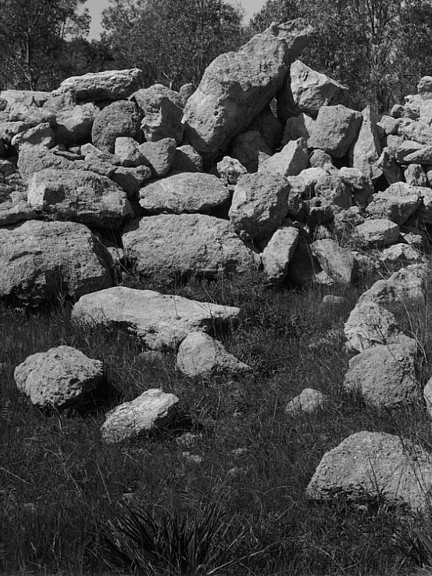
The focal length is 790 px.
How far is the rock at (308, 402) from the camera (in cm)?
555.9
